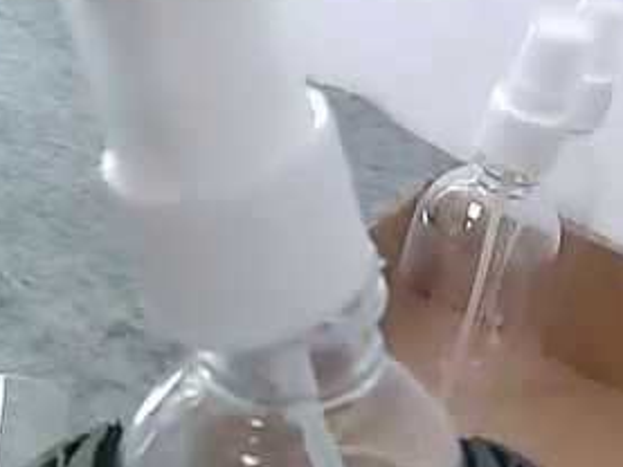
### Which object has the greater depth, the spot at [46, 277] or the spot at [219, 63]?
the spot at [46, 277]

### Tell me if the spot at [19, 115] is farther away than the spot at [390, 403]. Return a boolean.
true

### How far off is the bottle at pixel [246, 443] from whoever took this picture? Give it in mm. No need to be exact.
about 111 mm

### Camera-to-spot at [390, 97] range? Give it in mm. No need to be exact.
about 561 mm

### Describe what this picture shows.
A clear bottle with a white top is seen up close, with similar bottles behind it by an open brown box on a mottled grey surface.

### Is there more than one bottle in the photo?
Yes, there is.

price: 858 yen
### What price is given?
The price given is 858 yen.

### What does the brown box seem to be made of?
It seems to be made of cardboard.

